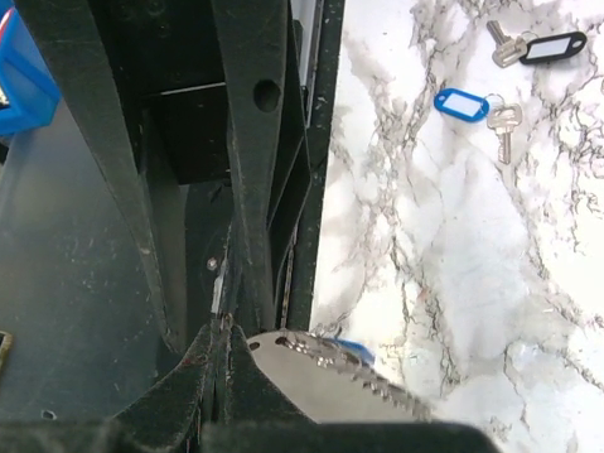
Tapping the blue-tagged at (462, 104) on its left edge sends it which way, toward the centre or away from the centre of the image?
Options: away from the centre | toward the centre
away from the centre
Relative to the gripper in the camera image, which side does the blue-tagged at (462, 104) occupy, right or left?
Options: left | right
right
